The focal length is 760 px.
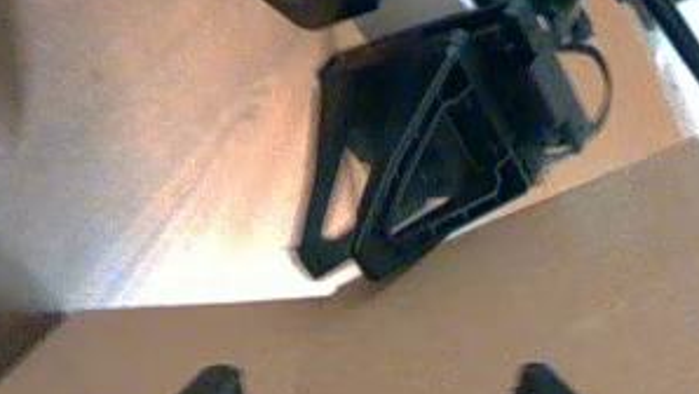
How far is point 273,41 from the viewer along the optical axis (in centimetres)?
60.2

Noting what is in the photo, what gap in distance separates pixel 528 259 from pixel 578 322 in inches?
1.89

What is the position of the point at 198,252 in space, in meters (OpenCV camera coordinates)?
(-0.081, 0.029, 0.421)

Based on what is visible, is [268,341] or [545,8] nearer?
[268,341]

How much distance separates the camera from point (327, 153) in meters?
0.272

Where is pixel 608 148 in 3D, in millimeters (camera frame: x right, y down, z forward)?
(338, -63, 973)

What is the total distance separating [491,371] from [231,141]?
331 mm

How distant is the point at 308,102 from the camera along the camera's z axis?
0.718 meters

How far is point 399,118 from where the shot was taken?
10.02 inches

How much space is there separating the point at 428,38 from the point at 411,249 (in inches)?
2.98

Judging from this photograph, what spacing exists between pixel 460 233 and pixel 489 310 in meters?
0.062

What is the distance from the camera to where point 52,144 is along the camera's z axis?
0.925 feet

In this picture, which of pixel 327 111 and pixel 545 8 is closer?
pixel 327 111

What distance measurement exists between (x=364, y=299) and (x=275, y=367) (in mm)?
41

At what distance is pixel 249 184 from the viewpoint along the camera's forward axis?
522 millimetres

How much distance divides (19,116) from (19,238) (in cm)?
4.1

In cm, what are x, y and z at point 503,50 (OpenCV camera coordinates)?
(5.5, -5.2, 26.6)

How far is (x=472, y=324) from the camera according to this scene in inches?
8.15

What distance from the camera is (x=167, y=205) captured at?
0.380 metres

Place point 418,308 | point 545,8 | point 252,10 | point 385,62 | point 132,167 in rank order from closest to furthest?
point 418,308 → point 385,62 → point 545,8 → point 132,167 → point 252,10

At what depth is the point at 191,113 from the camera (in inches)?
16.50

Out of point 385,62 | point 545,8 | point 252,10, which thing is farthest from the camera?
point 252,10
